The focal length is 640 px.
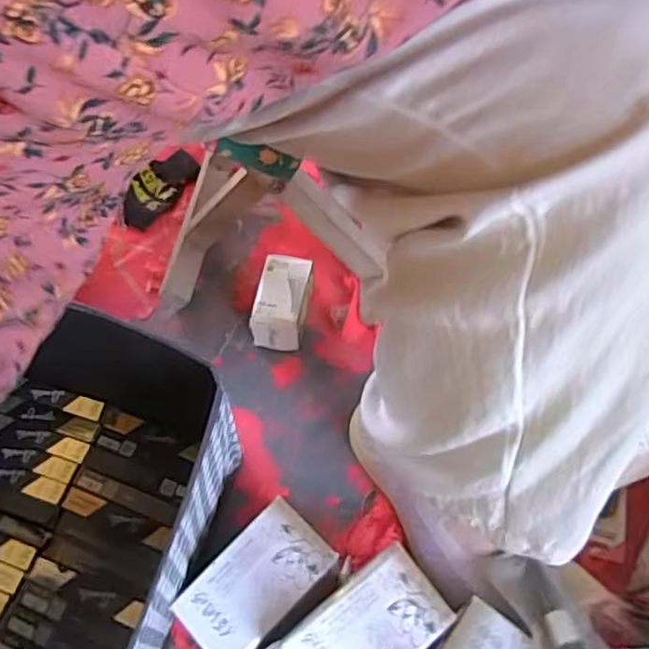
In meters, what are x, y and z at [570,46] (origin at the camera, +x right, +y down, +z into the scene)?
(0.077, -0.088, 0.204)

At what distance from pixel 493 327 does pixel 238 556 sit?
322mm

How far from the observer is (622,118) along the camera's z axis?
7.80 inches

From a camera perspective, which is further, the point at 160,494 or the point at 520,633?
the point at 160,494

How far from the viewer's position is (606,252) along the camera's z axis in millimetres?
218

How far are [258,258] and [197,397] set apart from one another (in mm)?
209

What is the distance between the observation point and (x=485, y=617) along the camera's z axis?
484 mm

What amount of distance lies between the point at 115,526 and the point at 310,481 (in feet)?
0.584

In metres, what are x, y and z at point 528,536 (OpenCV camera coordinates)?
(0.135, 0.142, 0.443)

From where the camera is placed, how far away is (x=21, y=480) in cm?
57.3

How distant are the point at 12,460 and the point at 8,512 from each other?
0.049 meters

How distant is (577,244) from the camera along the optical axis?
0.221m

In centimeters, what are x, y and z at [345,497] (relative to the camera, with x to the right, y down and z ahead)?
(1.7, 15.9, 59.2)

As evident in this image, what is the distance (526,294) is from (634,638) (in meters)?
0.413

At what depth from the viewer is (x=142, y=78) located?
188 mm

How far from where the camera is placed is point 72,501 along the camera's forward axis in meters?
0.561

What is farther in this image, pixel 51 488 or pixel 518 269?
pixel 51 488

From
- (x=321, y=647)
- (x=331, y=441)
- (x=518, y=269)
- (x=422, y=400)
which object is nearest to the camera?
(x=518, y=269)

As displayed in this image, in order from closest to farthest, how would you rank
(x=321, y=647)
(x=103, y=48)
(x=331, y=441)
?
(x=103, y=48)
(x=321, y=647)
(x=331, y=441)

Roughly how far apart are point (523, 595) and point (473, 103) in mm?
400

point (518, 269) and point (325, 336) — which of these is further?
point (325, 336)

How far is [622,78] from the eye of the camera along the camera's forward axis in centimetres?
19.8

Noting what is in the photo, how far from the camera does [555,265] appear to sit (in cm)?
23.2
